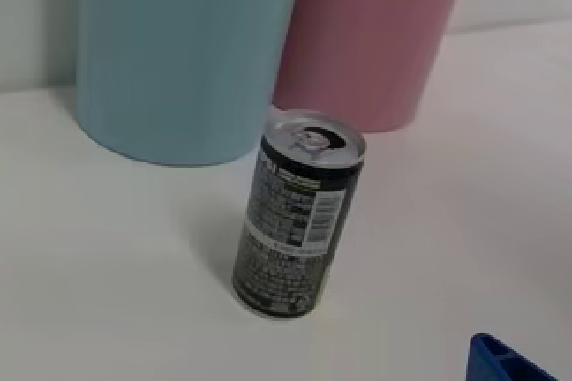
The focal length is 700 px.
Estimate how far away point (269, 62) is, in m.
0.488
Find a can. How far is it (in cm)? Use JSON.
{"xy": [295, 212], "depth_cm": 34.2}
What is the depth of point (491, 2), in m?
0.819
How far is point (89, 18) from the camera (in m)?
0.467
